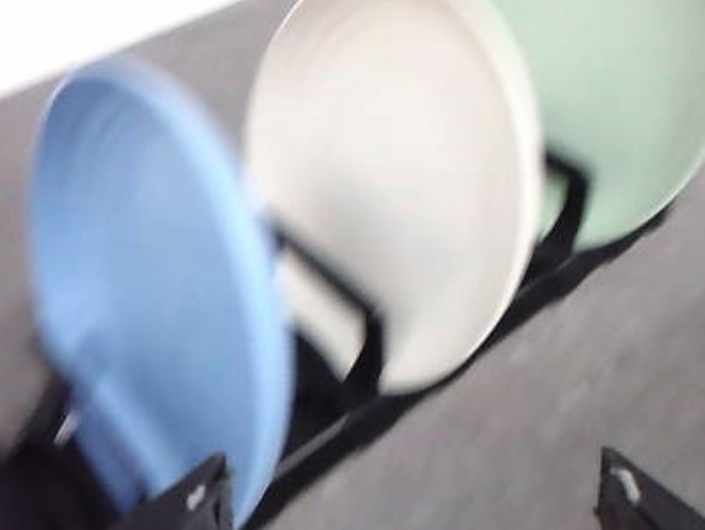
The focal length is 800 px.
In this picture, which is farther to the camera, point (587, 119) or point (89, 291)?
point (587, 119)

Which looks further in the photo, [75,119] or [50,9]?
[50,9]

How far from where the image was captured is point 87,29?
0.719 m

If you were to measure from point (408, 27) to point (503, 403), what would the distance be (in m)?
0.202

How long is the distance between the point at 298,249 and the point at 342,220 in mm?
36

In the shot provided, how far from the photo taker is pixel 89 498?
0.382m

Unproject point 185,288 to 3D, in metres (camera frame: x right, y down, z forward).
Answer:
(-0.075, 0.011, 0.371)

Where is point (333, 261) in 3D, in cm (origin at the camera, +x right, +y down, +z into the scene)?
(-1.0, -0.2, 45.0)

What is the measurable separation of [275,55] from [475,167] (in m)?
0.140

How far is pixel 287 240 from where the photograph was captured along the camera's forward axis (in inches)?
17.15

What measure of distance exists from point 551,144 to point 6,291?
1.172 feet

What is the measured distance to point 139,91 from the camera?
31.1cm

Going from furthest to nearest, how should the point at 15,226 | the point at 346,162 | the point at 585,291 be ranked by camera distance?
the point at 15,226, the point at 585,291, the point at 346,162

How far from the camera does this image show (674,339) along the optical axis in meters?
0.445

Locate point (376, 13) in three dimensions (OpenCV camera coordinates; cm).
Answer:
(1.2, -12.8, 41.4)

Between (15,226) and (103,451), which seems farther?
(15,226)

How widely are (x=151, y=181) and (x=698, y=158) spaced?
27.3cm

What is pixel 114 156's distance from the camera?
38.1 cm

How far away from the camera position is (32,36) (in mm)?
694

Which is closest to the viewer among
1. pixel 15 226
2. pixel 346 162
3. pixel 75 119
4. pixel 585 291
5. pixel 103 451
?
pixel 75 119

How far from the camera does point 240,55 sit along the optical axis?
725 millimetres

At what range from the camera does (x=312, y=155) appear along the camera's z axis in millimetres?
463
